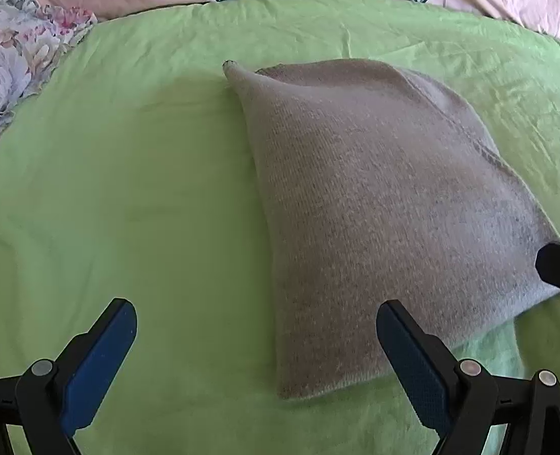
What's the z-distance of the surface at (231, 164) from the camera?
26.7 cm
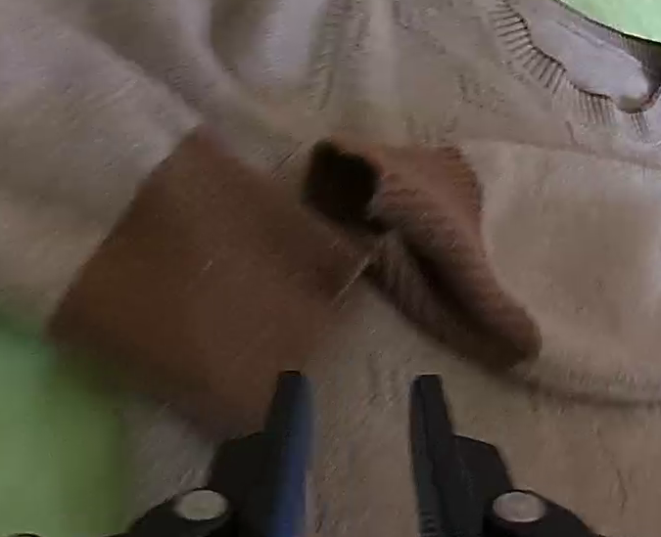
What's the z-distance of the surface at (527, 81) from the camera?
30.1 cm
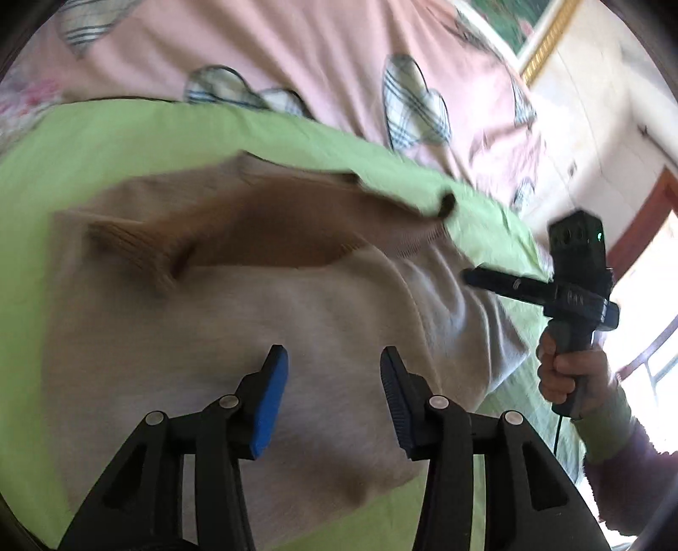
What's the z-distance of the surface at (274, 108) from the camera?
34.2 cm
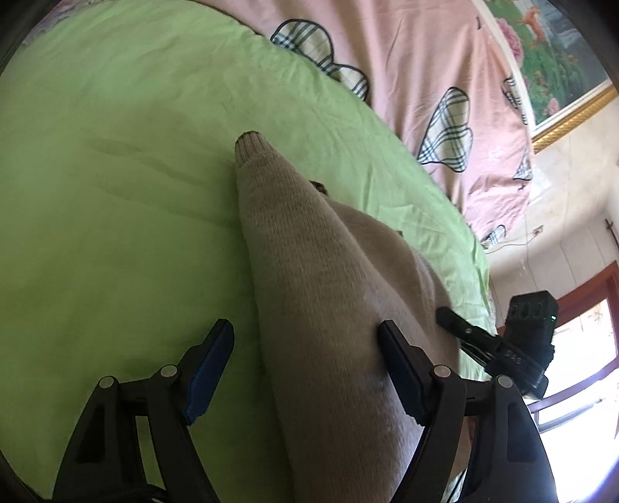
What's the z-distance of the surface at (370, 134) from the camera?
34.7 cm
